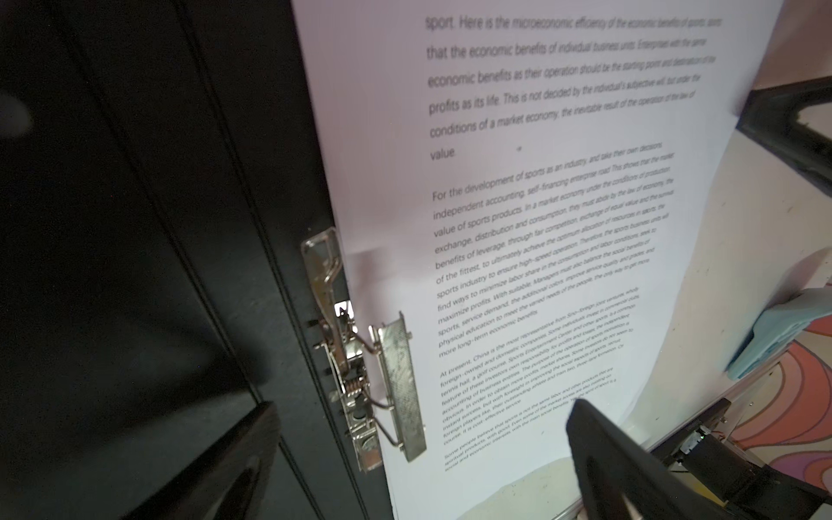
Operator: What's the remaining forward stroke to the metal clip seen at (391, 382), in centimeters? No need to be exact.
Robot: Close to 1 cm.
